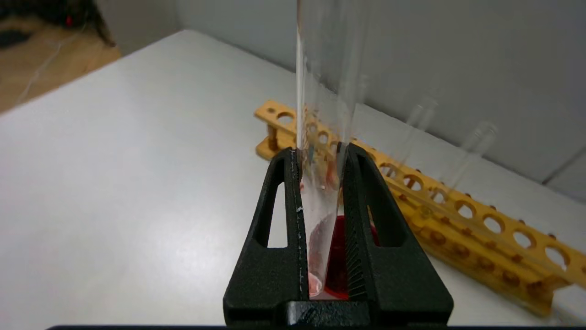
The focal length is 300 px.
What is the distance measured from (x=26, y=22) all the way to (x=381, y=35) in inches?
106.79

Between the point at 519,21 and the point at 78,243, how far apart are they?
0.59 meters

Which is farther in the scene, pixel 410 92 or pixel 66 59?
pixel 66 59

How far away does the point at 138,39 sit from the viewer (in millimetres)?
899

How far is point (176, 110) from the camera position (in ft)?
1.69

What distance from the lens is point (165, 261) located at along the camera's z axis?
1.131ft

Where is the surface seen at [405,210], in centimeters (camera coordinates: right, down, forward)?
(14.6, 5.5, 39.3)

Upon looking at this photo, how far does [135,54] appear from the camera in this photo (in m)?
0.62

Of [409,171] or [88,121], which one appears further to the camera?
[88,121]

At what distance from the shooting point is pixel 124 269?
1.096 ft

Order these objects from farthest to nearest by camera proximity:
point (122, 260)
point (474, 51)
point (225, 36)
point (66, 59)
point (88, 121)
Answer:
point (66, 59), point (225, 36), point (88, 121), point (474, 51), point (122, 260)

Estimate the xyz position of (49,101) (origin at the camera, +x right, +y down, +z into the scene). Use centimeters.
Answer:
(-42.1, -11.4, 50.5)

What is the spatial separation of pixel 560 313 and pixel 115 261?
20.11 inches

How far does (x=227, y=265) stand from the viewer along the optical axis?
349 mm

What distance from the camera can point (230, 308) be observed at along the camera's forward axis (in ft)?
0.24

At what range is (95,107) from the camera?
1.663 ft
